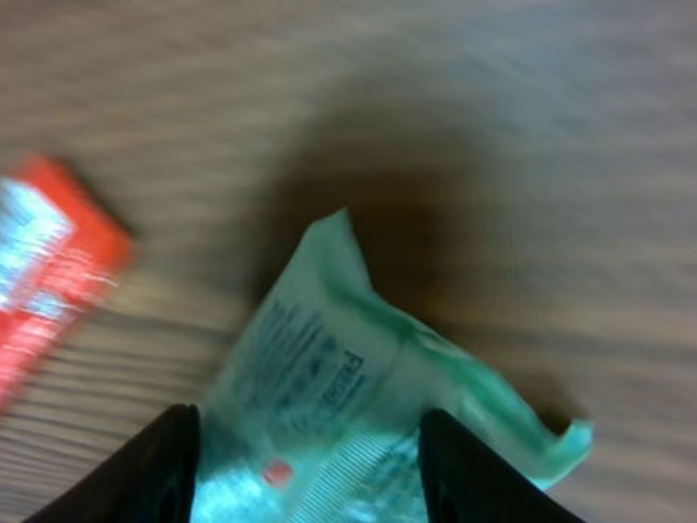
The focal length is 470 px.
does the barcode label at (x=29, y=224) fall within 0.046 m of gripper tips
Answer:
nope
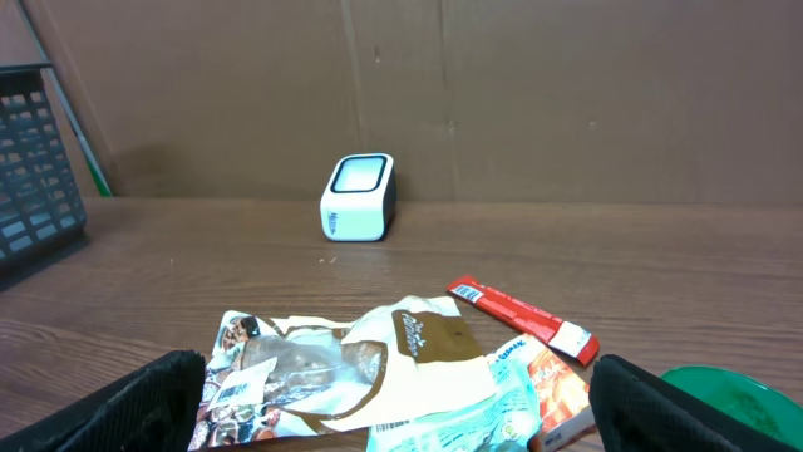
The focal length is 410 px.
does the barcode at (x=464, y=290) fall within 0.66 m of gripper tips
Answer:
yep
